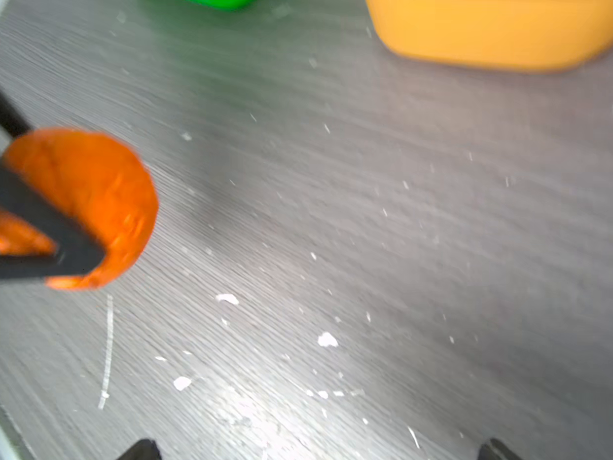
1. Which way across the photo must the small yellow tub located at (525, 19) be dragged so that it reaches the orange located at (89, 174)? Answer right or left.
Left
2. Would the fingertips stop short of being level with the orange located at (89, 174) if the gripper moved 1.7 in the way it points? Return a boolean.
True
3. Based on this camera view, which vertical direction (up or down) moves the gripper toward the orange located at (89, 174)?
Up
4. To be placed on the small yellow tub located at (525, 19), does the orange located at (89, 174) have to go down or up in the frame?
Up
